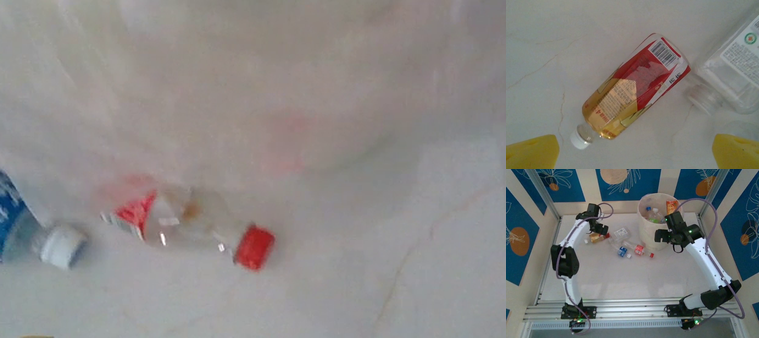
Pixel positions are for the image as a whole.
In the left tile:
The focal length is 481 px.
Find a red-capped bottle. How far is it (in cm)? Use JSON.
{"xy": [192, 224], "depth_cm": 37.7}
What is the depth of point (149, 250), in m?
0.380
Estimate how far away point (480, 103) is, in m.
0.368
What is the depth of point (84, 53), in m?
0.083
